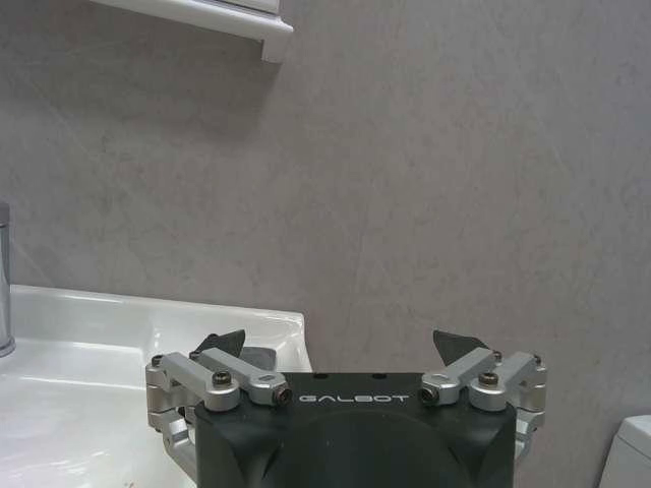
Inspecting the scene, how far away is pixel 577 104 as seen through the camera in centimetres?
63.5

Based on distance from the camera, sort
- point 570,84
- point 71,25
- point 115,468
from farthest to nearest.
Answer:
point 570,84
point 71,25
point 115,468

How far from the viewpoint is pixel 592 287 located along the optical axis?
2.317 ft

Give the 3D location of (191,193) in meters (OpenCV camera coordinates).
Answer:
(-0.182, -0.075, 0.552)

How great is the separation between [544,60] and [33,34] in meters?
0.724

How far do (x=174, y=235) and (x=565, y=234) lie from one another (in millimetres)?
646

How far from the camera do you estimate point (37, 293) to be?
1.699 ft

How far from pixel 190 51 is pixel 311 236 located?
303 millimetres

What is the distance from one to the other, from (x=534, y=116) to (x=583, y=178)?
0.145 meters

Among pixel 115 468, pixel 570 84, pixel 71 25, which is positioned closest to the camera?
pixel 115 468

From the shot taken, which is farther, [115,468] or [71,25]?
[71,25]

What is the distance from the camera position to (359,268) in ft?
2.036

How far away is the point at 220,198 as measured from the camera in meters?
0.560

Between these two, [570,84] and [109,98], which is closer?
[109,98]

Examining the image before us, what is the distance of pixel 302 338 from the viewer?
1.861 ft

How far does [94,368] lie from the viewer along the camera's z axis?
1.599 ft

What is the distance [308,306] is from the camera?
2.025ft

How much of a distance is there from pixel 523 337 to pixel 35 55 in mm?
855

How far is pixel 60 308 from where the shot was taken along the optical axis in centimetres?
52.3

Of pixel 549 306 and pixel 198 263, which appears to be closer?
pixel 198 263

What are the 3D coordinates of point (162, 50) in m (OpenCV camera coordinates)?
(-0.208, -0.259, 0.509)

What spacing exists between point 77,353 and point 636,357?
968 mm

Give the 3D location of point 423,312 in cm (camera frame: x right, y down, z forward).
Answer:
(17.2, 11.0, 65.6)
